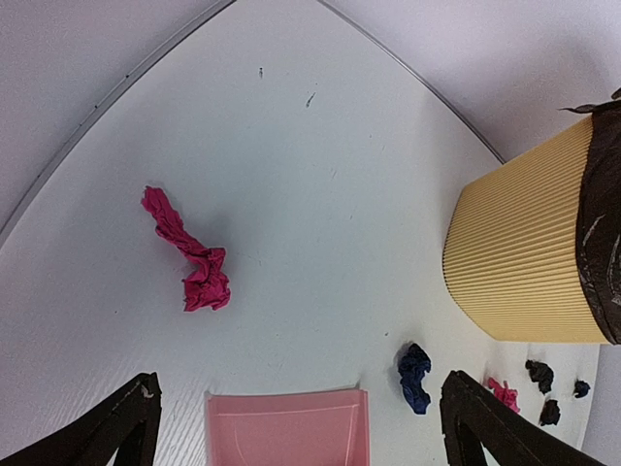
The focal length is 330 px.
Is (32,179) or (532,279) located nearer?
(32,179)

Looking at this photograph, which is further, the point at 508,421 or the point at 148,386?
the point at 148,386

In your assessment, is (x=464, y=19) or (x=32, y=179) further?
(x=464, y=19)

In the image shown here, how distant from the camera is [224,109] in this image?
304 millimetres

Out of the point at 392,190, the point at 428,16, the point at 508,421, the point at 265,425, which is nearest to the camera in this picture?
the point at 508,421

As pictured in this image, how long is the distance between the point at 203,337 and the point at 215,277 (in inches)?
2.00

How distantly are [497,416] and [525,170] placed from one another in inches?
13.20

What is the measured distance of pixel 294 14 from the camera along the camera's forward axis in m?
0.385

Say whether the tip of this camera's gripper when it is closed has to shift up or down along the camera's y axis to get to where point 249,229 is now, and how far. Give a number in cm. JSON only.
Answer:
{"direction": "up", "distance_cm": 5.1}

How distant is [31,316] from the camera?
188 millimetres

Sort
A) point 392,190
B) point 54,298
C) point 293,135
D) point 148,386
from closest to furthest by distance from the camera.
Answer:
1. point 148,386
2. point 54,298
3. point 293,135
4. point 392,190

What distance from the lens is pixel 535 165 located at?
0.295 meters

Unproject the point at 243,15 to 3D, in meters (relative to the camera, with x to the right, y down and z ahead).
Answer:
(-0.072, -0.263, 0.349)

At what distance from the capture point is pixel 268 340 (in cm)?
26.5

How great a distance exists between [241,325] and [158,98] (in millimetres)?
220

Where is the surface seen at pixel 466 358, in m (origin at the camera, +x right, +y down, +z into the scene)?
(0.206, 0.164, 0.356)

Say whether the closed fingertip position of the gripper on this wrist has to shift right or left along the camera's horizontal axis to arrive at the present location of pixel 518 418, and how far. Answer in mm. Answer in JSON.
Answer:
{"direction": "right", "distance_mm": 54}

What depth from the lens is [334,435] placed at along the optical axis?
0.261 m

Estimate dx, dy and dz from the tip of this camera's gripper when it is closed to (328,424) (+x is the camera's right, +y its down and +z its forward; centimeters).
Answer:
(2.5, 12.6, 17.0)

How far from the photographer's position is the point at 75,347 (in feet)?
0.651

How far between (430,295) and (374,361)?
0.107 meters

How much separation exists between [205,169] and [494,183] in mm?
331

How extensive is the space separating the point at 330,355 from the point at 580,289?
238 millimetres

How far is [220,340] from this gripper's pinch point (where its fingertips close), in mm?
172

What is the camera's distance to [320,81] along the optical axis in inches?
14.42

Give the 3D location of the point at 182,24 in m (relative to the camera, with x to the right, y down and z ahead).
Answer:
(-0.135, -0.230, 0.312)

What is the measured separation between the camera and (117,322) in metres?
0.218
